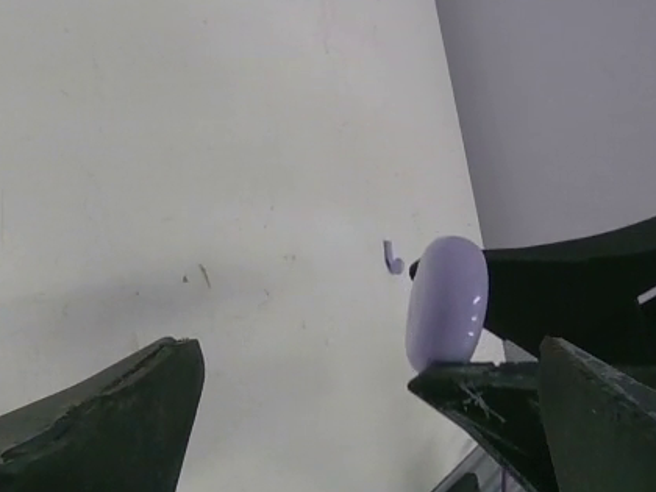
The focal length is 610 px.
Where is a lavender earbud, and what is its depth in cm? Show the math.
Position in the image: (449, 297)
Opposite edges: (439, 363), (457, 237)
Size in pixels = √((457 − 439)² + (363 − 237)²) = 127 px
Real size ≈ 4.3 cm
Depth = focal length × real size / size in pixels = 610 × 4.3 / 127 = 20.7 cm
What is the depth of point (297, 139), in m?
0.478
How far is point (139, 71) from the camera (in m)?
0.355
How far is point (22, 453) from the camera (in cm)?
7.7
